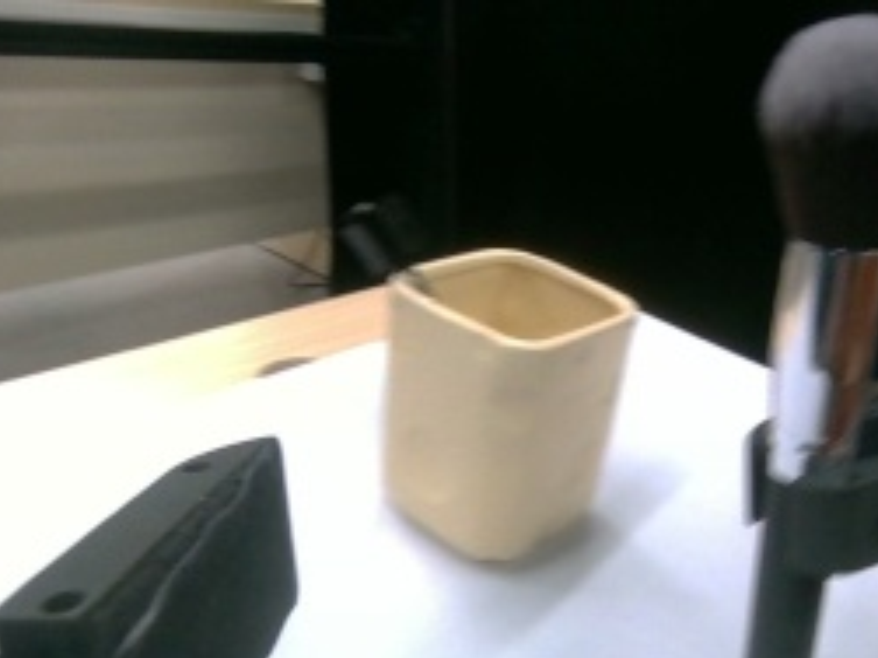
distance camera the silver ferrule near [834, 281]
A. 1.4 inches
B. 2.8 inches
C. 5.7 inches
C

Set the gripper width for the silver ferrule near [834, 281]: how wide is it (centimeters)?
2.0 centimeters

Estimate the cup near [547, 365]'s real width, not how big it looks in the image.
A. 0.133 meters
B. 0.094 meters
B

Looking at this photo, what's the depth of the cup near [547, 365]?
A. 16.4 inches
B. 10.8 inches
B

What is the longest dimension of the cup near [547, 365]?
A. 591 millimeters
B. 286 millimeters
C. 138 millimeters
C

